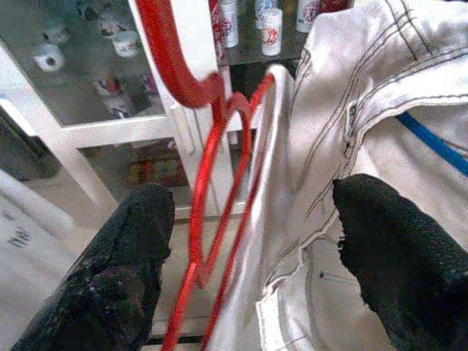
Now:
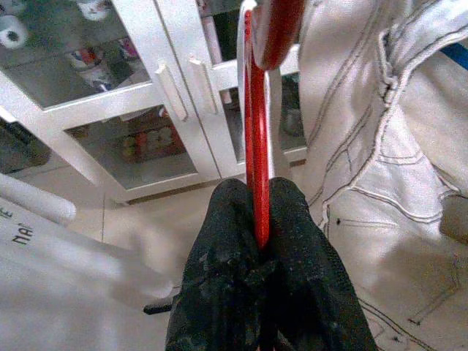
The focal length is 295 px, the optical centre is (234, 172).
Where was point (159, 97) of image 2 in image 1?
[171, 130]
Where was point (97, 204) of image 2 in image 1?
[94, 224]
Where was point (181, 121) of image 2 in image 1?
[188, 155]
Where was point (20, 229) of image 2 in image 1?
[17, 232]
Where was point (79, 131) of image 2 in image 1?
[91, 151]
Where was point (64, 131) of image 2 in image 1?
[78, 149]
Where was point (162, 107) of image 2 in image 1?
[172, 139]
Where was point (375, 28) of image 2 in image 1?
[349, 98]
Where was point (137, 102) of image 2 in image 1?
[150, 132]
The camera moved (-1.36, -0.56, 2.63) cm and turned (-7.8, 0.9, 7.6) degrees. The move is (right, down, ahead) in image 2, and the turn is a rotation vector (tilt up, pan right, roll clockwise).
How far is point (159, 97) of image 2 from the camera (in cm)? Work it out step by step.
Same point in image 1: (171, 130)
Lens distortion: small
With the camera's turn undone = (171, 130) rotated by (7.8, -0.9, -7.6) degrees = (156, 97)
Disparity in x = 156 − 159 = -3 px, too small to triangulate
Estimated depth ≈ 64.6 cm
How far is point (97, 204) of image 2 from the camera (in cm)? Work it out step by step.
Same point in image 1: (94, 224)
Lens distortion: small
With the camera's turn undone = (94, 224) rotated by (7.8, -0.9, -7.6) degrees = (96, 202)
Disparity in y = 202 − 204 = -2 px, too small to triangulate
Estimated depth ≈ 101.7 cm
